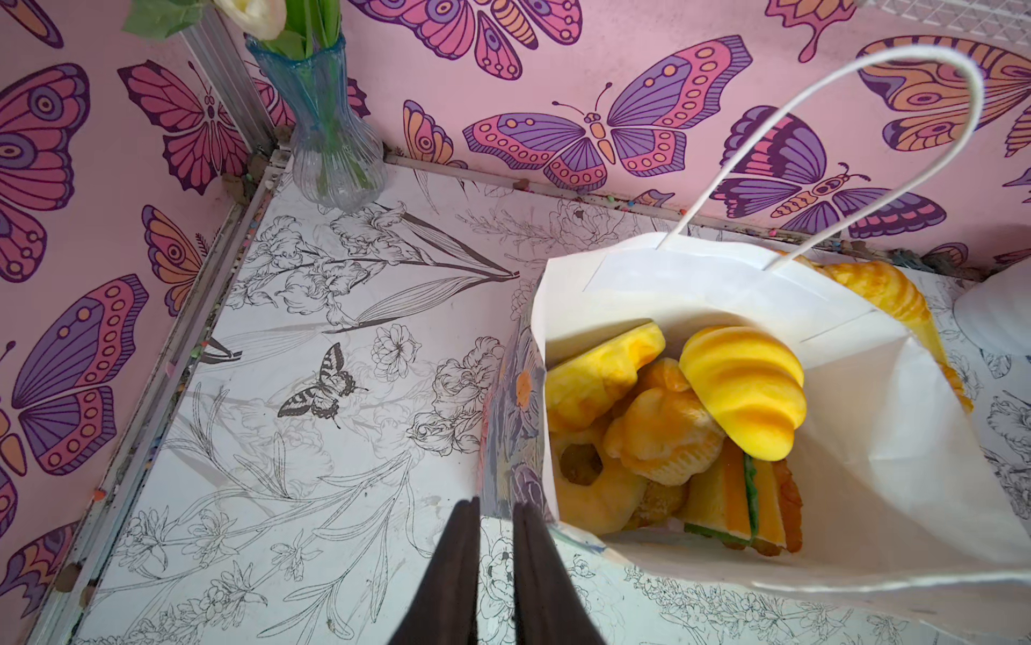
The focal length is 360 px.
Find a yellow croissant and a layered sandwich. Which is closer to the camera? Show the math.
Yellow croissant: at (742, 391), depth ~ 19.8 cm
Layered sandwich: at (742, 498), depth ~ 22.5 cm
Comparison: 19.8 < 22.5
Answer: yellow croissant
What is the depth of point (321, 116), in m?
0.372
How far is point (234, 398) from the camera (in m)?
0.383
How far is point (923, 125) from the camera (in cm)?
40.2
